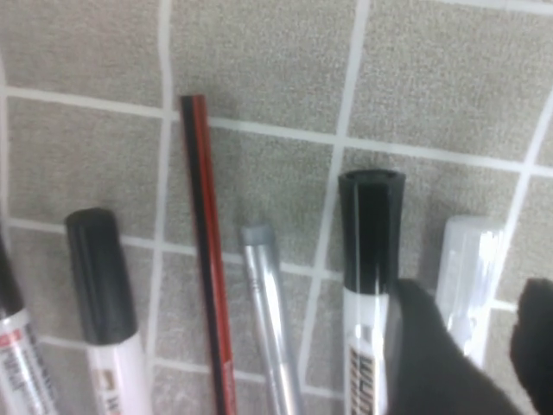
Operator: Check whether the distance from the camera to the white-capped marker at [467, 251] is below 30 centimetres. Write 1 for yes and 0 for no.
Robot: 1
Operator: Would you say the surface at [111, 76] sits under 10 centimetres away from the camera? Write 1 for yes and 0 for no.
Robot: 0
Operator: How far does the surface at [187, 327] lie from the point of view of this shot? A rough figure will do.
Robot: Around 17 centimetres.
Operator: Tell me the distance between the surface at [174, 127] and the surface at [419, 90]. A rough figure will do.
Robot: Best guess: 7 centimetres.
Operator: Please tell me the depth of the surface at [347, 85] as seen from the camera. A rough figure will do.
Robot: 14 centimetres from the camera.
